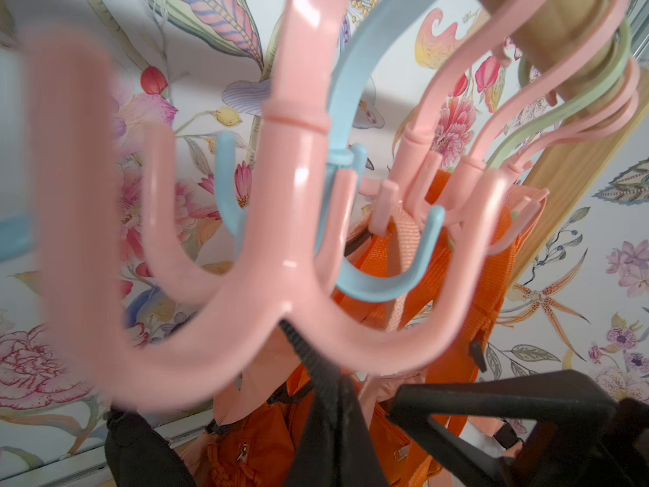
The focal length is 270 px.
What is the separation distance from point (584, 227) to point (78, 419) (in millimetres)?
869

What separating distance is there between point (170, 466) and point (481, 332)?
28.6cm

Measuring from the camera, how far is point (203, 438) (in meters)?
0.36

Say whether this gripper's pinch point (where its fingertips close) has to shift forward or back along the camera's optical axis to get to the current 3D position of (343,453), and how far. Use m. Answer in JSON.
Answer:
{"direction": "back", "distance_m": 0.032}

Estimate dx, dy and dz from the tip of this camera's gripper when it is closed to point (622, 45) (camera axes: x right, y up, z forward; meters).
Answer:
(0.132, 0.134, 0.021)

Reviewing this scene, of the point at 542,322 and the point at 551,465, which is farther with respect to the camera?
the point at 542,322

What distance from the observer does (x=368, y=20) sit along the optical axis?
7.2 cm

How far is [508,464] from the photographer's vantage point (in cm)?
11.9

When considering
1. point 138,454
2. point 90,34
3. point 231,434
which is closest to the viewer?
point 90,34

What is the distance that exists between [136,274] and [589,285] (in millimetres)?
741

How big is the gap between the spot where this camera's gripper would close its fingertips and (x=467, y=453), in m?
0.07

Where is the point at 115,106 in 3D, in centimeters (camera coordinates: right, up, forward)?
(-15.9, 9.8, 21.5)

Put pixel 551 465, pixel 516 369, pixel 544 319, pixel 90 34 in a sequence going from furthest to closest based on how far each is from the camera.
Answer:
pixel 516 369 > pixel 544 319 > pixel 90 34 > pixel 551 465

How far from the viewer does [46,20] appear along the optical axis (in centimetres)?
17.5

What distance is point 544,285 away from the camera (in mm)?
564

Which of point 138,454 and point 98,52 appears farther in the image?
point 138,454

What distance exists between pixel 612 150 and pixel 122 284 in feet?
1.57

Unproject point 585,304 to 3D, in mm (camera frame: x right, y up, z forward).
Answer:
(510, -111, 508)

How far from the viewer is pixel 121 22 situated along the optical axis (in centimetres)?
18.9

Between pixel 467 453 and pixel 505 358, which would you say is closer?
pixel 467 453

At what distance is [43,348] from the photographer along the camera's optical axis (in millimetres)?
302

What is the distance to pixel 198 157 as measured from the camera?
262mm

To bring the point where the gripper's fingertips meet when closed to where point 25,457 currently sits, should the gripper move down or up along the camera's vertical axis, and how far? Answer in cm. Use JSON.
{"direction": "down", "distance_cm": 20.0}

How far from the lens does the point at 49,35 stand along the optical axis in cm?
17.9

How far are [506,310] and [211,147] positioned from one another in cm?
69.1

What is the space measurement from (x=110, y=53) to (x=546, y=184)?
1.224 ft

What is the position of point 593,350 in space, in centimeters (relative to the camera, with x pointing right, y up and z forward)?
(51.5, -19.2, 50.0)
